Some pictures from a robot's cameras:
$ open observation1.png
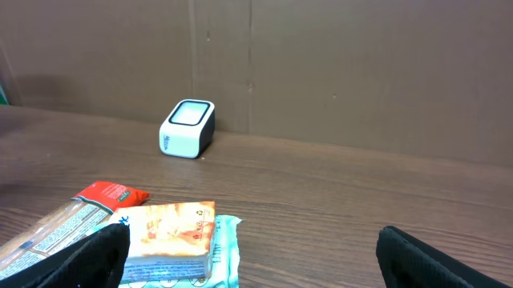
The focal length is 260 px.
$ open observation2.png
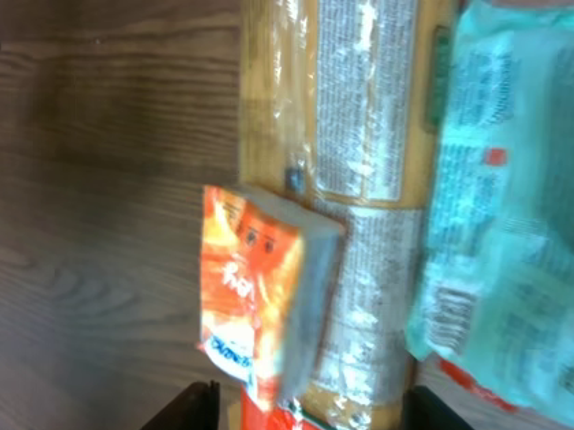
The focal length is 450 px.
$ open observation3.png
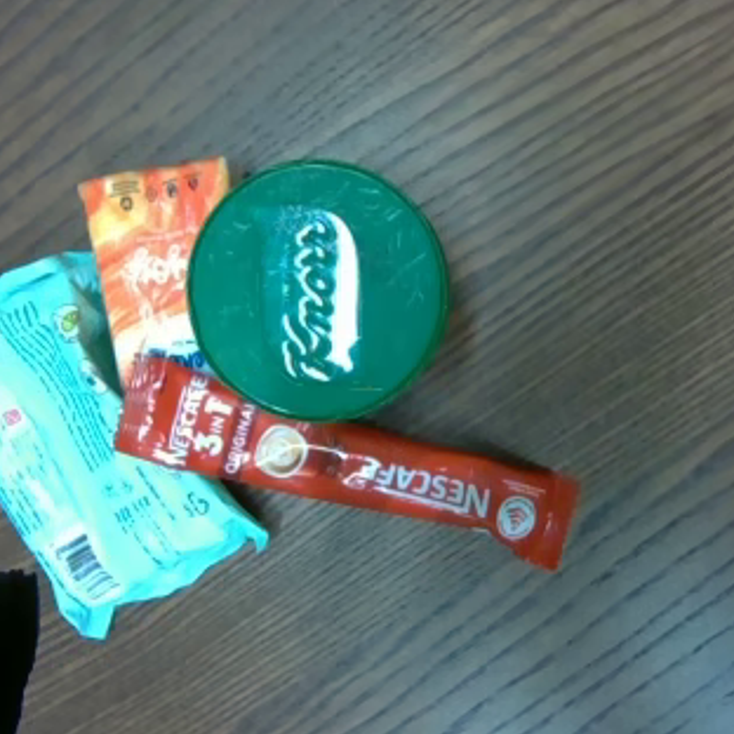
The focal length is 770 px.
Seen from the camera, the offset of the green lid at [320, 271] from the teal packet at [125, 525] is 7 centimeters right, 8 centimeters up and 7 centimeters back.
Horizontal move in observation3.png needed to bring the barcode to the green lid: right.
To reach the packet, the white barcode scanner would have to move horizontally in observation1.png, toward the left.
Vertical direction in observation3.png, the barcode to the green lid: up.
